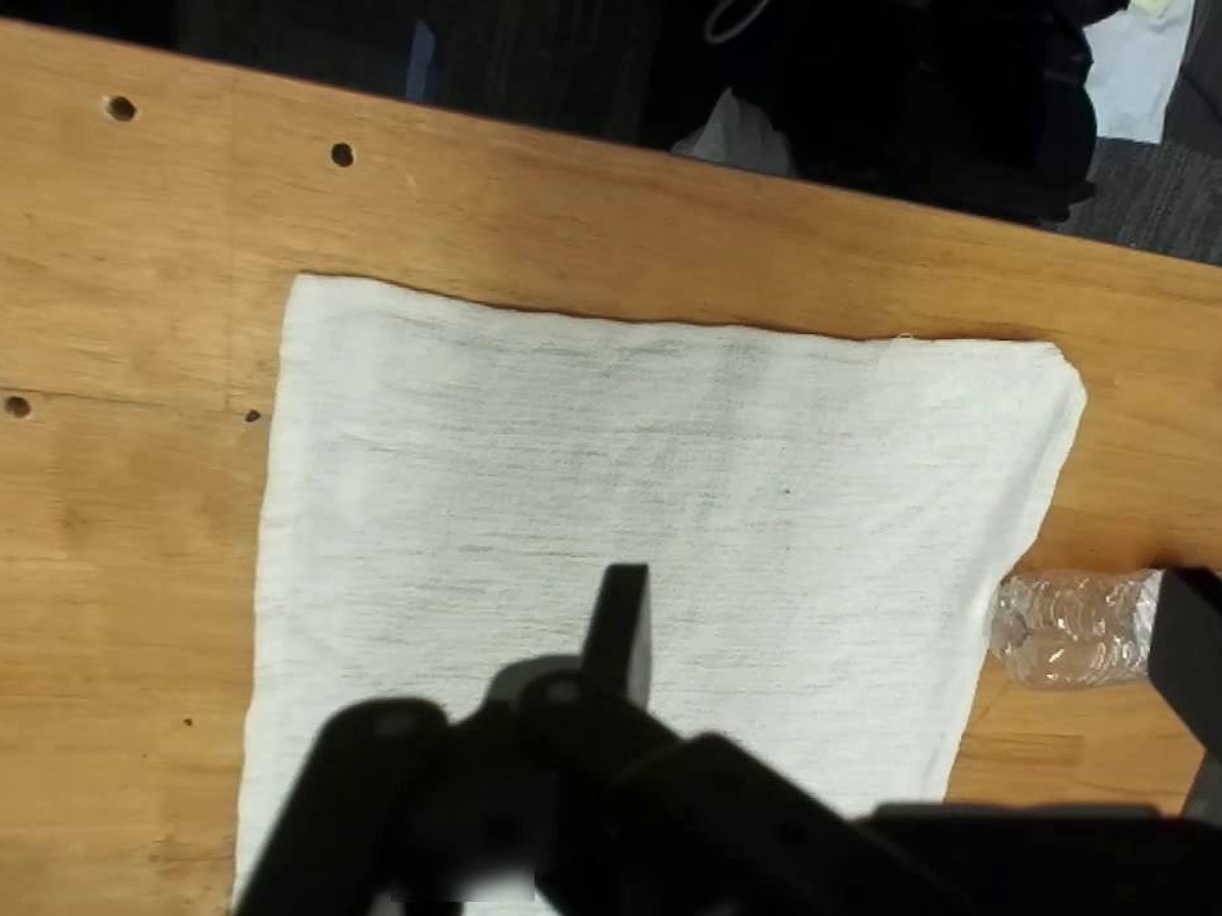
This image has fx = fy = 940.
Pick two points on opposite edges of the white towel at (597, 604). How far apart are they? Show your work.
True span ≈ 38.7 cm
Endpoints: (257, 573), (983, 640)
Span in the image = √((983 - 257)² + (640 - 573)²) = 729 px
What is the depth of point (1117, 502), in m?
0.540
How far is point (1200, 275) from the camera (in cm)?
49.9
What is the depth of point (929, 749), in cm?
57.1
